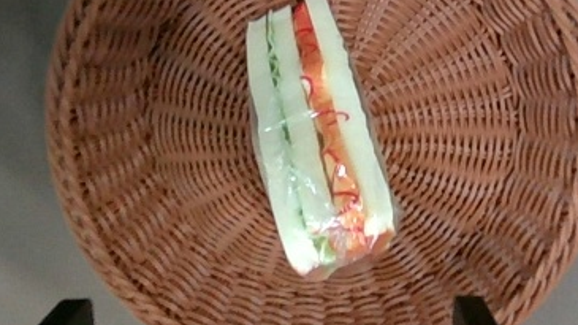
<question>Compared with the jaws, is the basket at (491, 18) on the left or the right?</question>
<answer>right</answer>
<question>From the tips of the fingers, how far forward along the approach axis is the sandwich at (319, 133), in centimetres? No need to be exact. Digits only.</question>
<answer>14</answer>
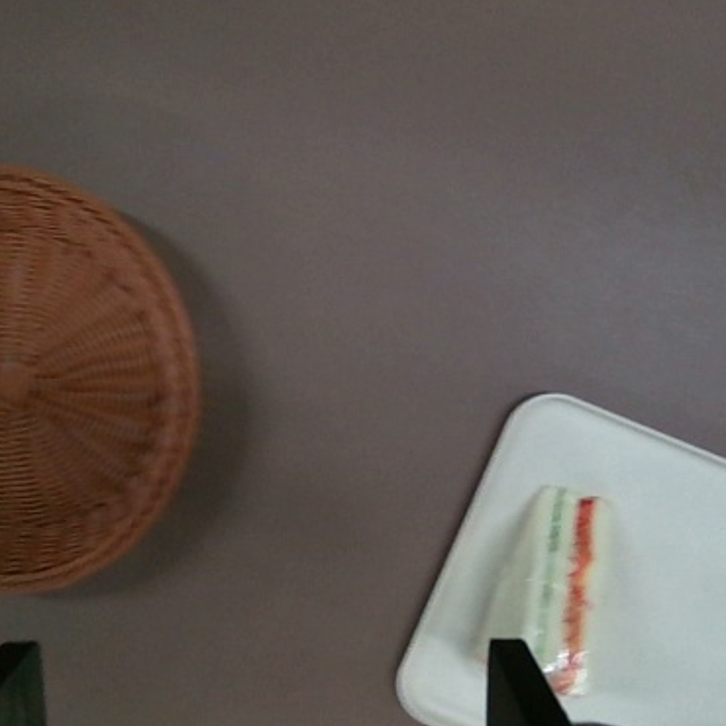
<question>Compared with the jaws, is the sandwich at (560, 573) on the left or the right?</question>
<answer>right</answer>
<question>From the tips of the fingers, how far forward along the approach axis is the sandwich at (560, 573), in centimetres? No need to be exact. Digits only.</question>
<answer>37</answer>
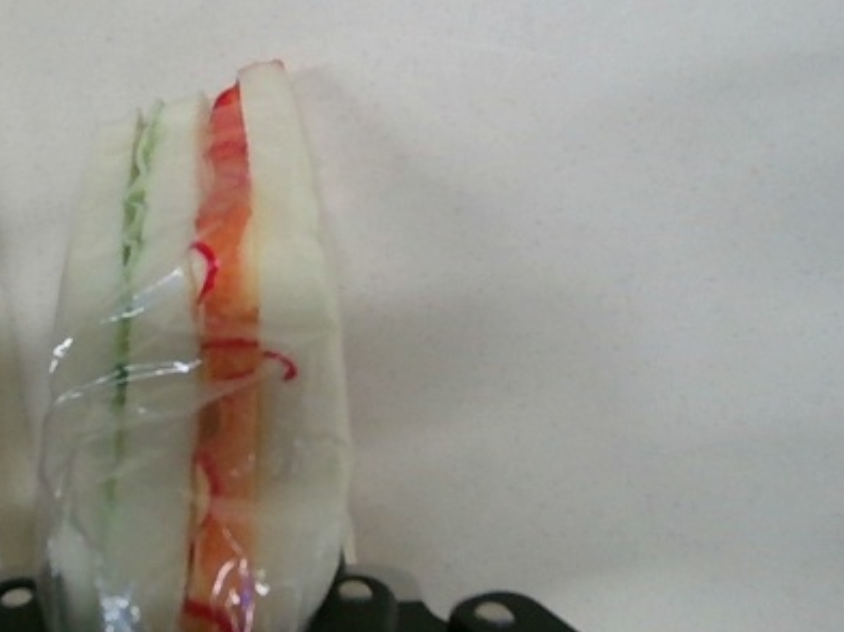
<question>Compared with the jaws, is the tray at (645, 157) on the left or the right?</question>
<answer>right</answer>
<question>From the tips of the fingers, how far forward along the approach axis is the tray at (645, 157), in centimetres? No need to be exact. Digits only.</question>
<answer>5</answer>
